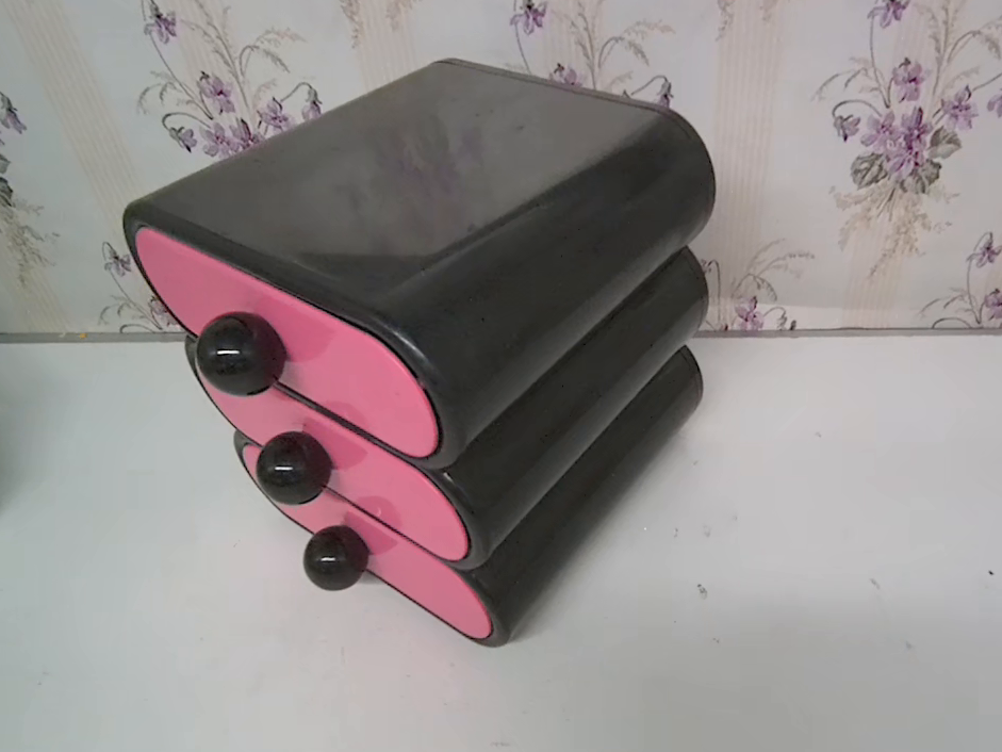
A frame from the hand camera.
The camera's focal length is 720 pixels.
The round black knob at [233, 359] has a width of 30 millimetres.
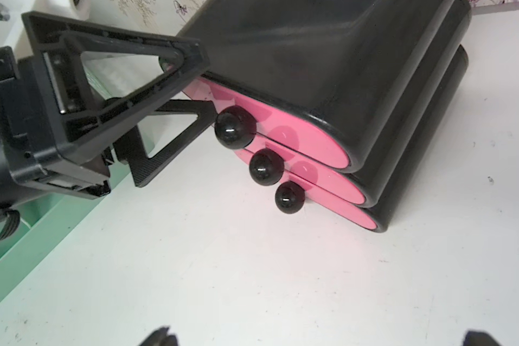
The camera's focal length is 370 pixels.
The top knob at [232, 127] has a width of 29 millimetres.
